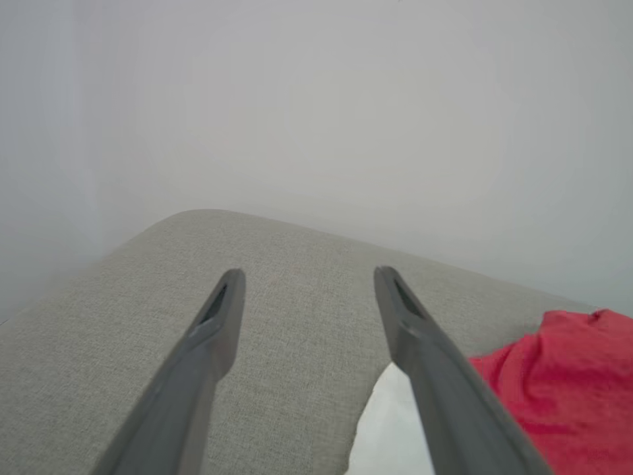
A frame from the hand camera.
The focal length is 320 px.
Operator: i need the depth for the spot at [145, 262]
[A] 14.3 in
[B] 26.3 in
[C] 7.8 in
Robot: A
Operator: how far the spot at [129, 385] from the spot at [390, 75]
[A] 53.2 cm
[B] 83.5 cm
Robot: A
